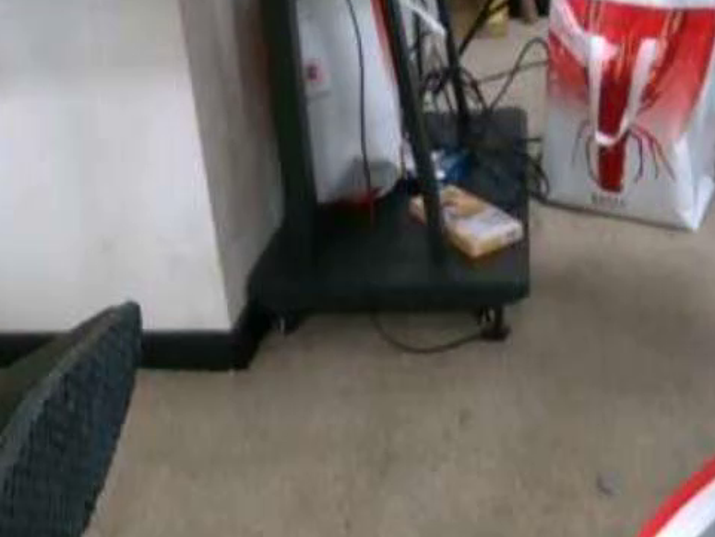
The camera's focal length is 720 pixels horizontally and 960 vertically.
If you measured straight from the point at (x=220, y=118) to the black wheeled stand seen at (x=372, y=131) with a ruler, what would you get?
It comes to 10.0in.
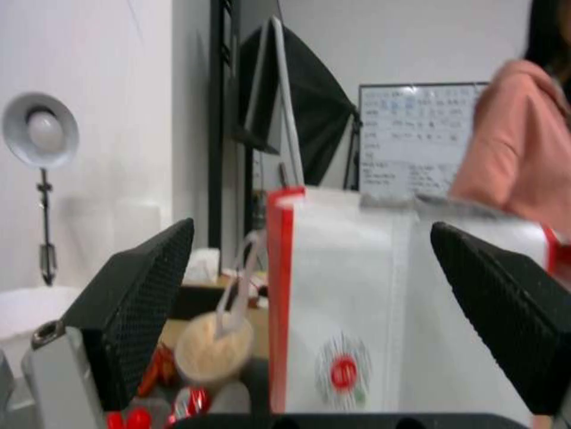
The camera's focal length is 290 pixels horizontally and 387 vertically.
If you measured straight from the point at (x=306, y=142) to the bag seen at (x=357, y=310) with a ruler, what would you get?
It comes to 45.9in.
